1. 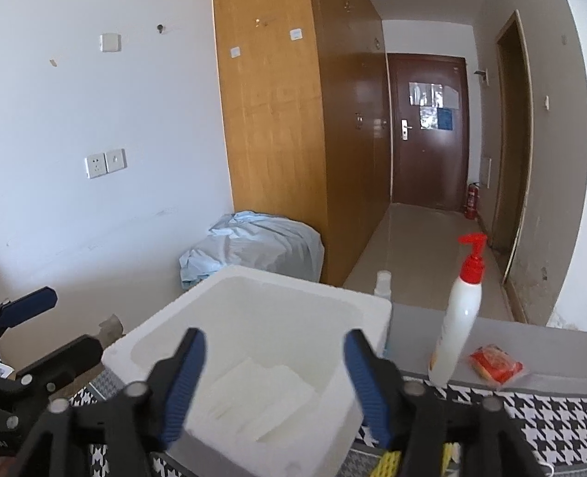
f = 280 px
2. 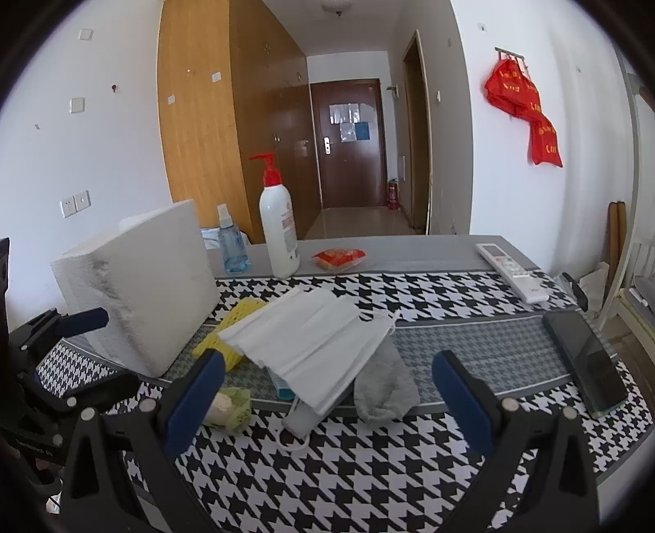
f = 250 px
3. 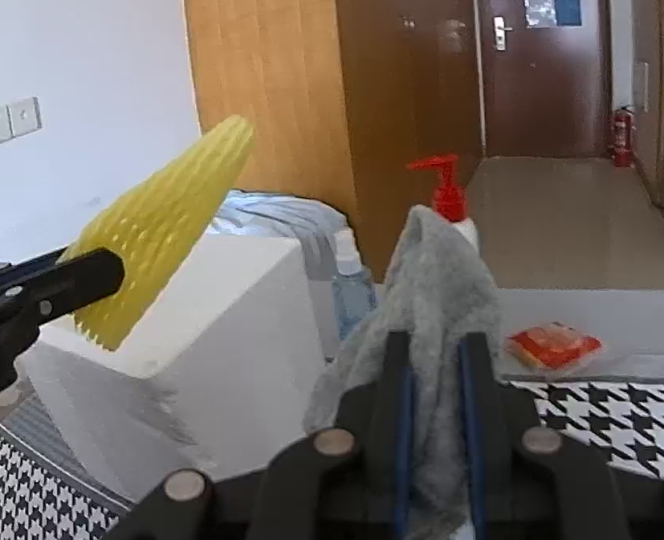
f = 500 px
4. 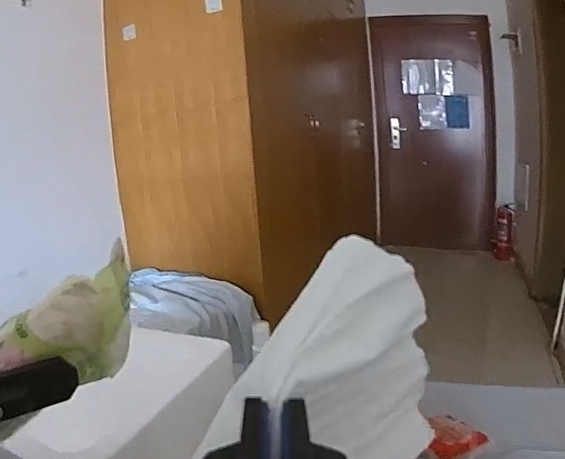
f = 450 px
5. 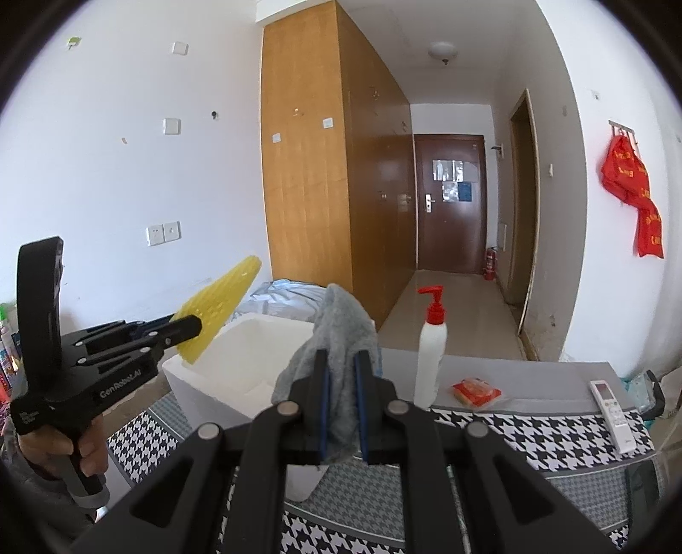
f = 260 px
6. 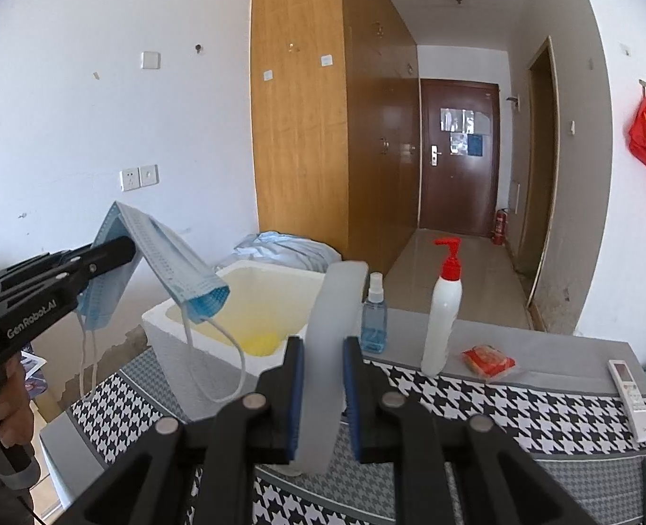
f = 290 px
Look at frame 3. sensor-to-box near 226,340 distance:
0.29 m
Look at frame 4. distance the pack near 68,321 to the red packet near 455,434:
0.38 m
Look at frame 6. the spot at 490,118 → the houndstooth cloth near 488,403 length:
3.72 m
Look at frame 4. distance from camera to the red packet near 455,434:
0.38 m
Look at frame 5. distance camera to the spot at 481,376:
0.43 m
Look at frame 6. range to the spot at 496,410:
0.30 m
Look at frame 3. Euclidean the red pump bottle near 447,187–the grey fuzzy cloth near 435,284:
0.28 m
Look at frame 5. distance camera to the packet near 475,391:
0.37 m
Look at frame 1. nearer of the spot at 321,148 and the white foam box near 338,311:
the white foam box near 338,311
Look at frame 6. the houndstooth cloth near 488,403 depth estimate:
0.31 m
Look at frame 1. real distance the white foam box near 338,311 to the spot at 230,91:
1.48 m
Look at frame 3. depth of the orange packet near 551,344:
0.41 m
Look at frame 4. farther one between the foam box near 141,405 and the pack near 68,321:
the foam box
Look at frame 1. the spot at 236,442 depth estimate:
0.12 m
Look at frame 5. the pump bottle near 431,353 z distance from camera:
0.35 m
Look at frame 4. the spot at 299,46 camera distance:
1.92 m
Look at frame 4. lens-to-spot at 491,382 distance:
1.72 m
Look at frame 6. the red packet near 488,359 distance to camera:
0.37 m
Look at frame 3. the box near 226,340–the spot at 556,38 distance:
3.73 m
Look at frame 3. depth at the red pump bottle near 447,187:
0.38 m
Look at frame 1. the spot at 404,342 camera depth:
0.39 m
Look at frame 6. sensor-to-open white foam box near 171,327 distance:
0.24 m
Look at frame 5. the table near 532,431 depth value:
0.28 m
